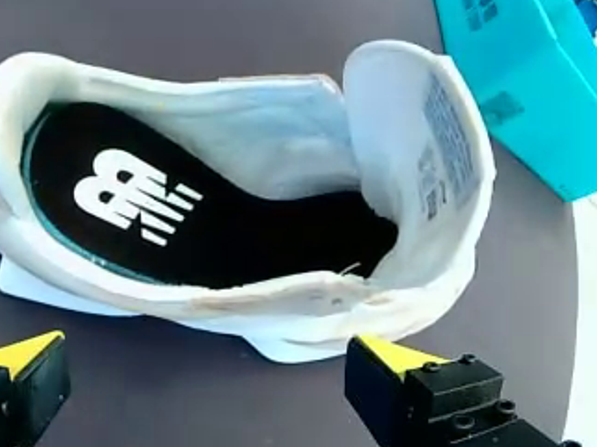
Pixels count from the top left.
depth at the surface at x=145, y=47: 0.22 m
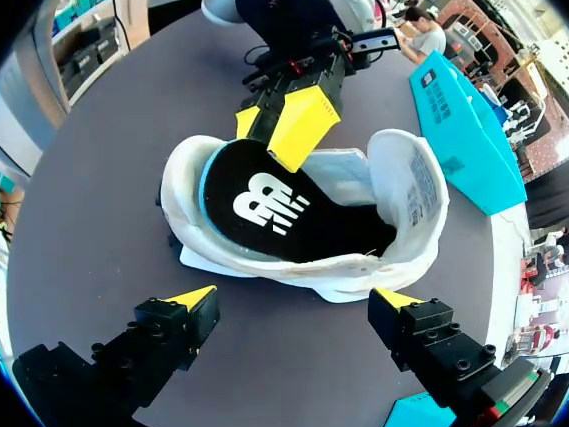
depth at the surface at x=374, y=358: 0.20 m
